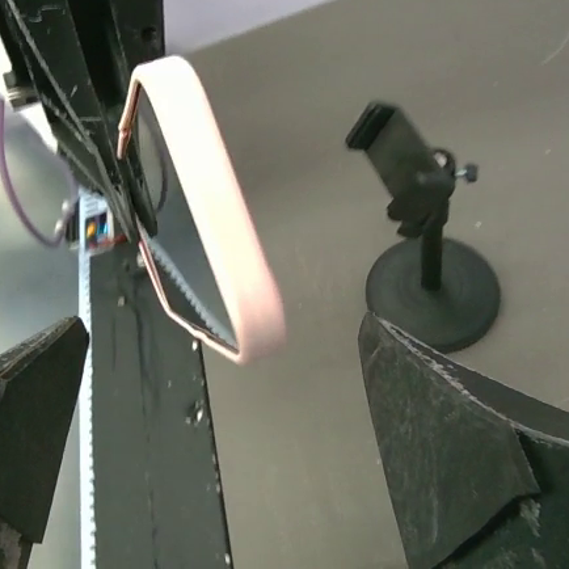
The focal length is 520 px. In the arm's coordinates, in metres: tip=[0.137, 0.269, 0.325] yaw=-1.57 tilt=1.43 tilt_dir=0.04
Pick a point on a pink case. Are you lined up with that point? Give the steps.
Pink case: at (171, 83)
Spot straight below the gripper: (326, 485)
Gap right in the picture ≈ 0.005 m (measured parallel to the ground, though from here the point appears left of the landing spot)
Gap up in the picture ≈ 0.030 m
Picture right, in the arm's axes = (cos(yaw), sin(yaw)) = (cos(-1.57), sin(-1.57)) = (0.001, -1.000)
Picture up, in the arm's axes = (-sin(yaw), cos(yaw)) = (1.000, 0.001)
Move = gap right × picture right + gap up × picture up = 0.005 × (0.001, -1.000) + 0.030 × (1.000, 0.001) = (0.030, -0.005) m
Goal = tip + move = (0.137, 0.269) + (0.030, -0.005) = (0.167, 0.264) m
Distance to move = √(0.030² + (-0.005)²) = 0.030 m
Lined up (within 0.02 m)? 0.030 ≥ 0.02, so no
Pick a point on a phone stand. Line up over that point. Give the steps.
Phone stand: at (433, 286)
Spot straight below the gripper: (326, 485)
Gap right in the picture ≈ 0.108 m
Gap up in the picture ≈ 0.149 m
Picture right, in the arm's axes = (cos(yaw), sin(yaw)) = (cos(-1.57), sin(-1.57)) = (0.001, -1.000)
Picture up, in the arm's axes = (-sin(yaw), cos(yaw)) = (1.000, 0.001)
Move = gap right × picture right + gap up × picture up = 0.108 × (0.001, -1.000) + 0.149 × (1.000, 0.001) = (0.149, -0.108) m
Goal = tip + move = (0.137, 0.269) + (0.149, -0.108) = (0.286, 0.161) m
Distance to move = √(0.149² + (-0.108)²) = 0.184 m
Lined up before moving (within 0.02 m)? 0.184 ≥ 0.02, so no
